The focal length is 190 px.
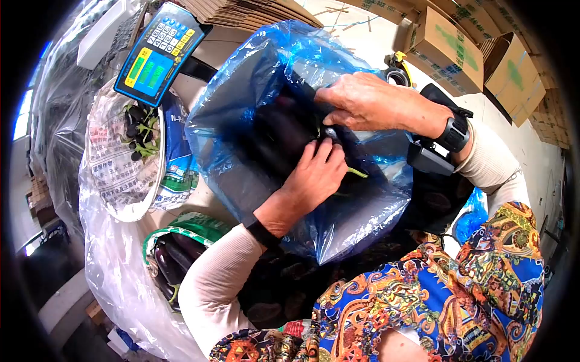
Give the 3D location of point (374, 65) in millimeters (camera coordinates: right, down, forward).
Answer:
(280, -429, 477)

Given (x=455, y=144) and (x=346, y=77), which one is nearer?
(x=455, y=144)

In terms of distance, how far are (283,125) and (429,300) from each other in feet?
1.268

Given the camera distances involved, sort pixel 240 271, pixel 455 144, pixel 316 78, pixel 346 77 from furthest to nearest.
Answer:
pixel 316 78, pixel 240 271, pixel 346 77, pixel 455 144

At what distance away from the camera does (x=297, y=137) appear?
1.179 ft

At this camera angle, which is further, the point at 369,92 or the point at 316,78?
the point at 316,78

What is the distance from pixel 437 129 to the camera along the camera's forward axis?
14.4 cm

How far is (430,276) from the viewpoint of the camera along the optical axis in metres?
0.172

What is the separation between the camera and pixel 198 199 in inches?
28.99

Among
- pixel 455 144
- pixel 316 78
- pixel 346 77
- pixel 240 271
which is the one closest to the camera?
pixel 455 144

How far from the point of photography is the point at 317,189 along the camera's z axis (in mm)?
290

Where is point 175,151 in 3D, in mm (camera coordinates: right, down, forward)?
(-347, -117, 467)

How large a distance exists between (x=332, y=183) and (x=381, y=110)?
0.152 m

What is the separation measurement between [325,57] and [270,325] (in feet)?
1.577

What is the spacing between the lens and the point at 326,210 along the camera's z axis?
0.351 meters

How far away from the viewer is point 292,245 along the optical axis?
0.323 m

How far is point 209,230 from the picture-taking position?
0.523m

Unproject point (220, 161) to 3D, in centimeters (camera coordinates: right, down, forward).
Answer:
(-13.6, -5.5, 33.1)

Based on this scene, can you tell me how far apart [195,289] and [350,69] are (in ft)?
1.332

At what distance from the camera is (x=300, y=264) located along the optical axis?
1.201ft

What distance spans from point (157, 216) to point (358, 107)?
3.314 ft

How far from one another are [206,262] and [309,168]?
20.9cm
